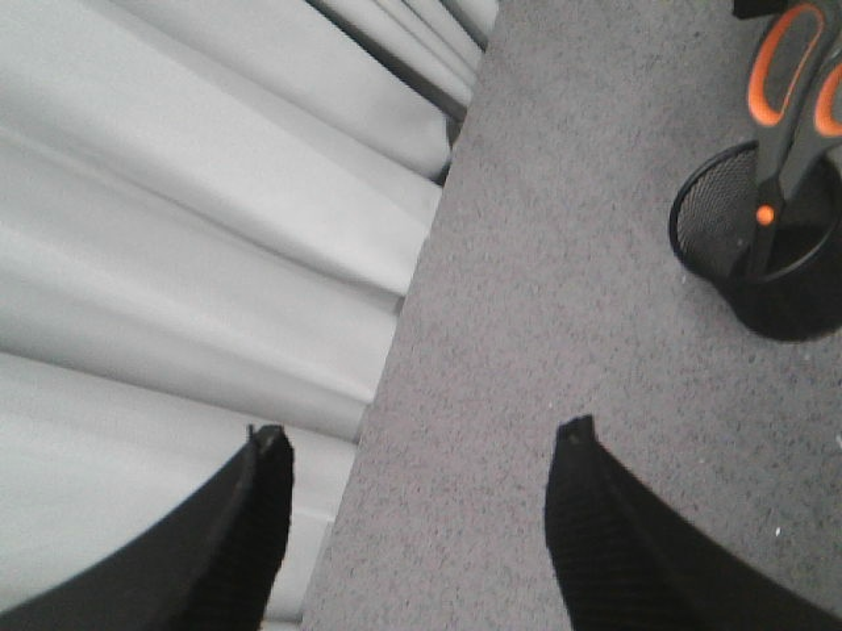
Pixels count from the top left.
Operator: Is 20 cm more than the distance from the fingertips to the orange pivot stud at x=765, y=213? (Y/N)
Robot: N
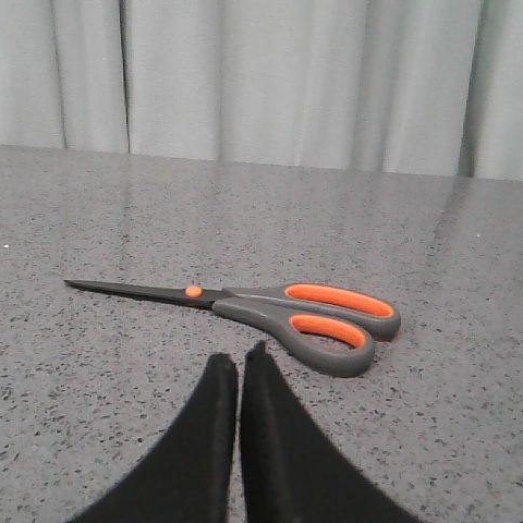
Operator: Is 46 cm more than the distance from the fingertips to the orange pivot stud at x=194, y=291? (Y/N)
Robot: Y
